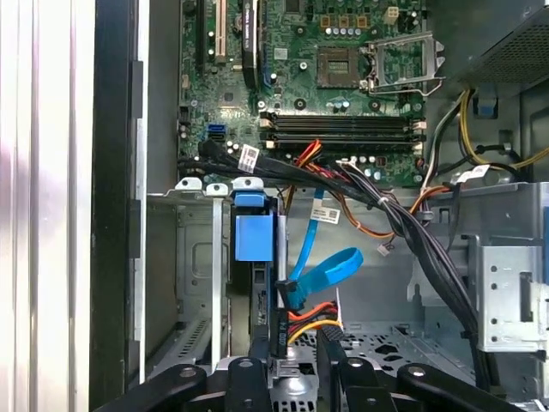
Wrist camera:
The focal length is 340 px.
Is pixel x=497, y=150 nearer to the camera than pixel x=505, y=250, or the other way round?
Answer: Pixel x=505, y=250.
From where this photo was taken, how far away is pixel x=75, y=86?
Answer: Approx. 35.4 centimeters.
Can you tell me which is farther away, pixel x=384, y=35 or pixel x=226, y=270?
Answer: Pixel x=384, y=35.
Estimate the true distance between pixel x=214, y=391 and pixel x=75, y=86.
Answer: Approx. 36.6 centimeters.
